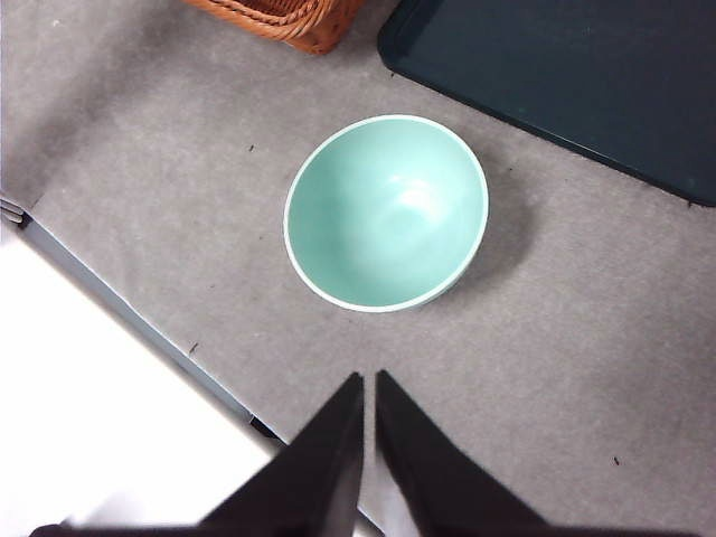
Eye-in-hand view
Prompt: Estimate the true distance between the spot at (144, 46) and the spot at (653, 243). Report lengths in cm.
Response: 45.0

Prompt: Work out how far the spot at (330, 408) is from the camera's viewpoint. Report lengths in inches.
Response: 4.0

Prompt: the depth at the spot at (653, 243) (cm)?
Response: 29.1

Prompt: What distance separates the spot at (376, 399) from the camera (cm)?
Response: 10.8

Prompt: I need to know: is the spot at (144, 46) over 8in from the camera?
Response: yes

